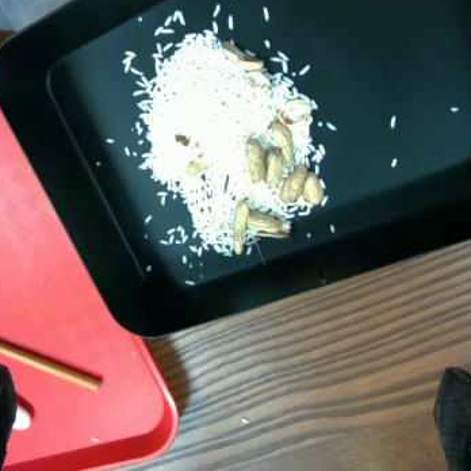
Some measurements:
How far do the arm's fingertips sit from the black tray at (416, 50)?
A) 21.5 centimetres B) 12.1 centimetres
A) 21.5 centimetres
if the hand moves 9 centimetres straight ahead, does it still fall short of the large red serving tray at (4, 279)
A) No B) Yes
B) Yes
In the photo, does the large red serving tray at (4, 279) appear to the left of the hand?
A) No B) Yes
B) Yes
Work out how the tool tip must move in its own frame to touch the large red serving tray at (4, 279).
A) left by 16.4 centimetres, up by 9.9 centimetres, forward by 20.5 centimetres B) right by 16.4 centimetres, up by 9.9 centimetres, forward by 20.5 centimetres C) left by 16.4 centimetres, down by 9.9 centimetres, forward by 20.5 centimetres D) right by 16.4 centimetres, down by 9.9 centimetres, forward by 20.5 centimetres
C) left by 16.4 centimetres, down by 9.9 centimetres, forward by 20.5 centimetres
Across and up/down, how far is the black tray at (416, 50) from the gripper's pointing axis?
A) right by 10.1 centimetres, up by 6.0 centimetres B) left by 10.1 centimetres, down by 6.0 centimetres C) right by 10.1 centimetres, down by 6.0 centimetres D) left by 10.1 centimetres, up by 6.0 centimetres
A) right by 10.1 centimetres, up by 6.0 centimetres
